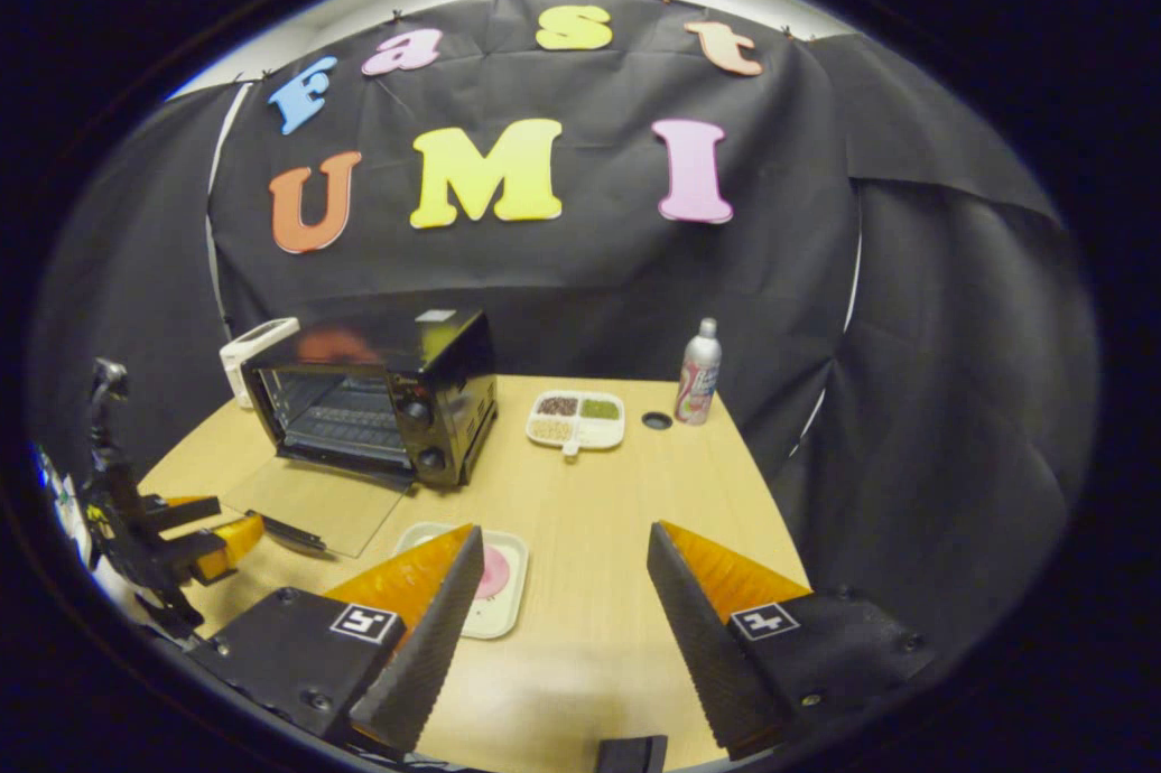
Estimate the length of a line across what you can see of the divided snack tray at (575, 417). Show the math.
Real size ≈ 16.0 cm
Edge pixels: (527, 421), (623, 425)
Size in pixels = √((623 − 527)² + (425 − 421)²) = 96 px
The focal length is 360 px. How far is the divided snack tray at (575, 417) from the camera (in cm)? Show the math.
Distance = focal length × real size / size in pixels = 360 × 16.0 / 96 = 60.0 cm
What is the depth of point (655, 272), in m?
0.69
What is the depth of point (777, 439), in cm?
84.0
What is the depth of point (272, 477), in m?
0.43
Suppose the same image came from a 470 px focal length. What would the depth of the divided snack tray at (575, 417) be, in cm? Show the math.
Distance = focal length × real size / size in pixels = 470 × 16.0 / 96 = 78.3 cm
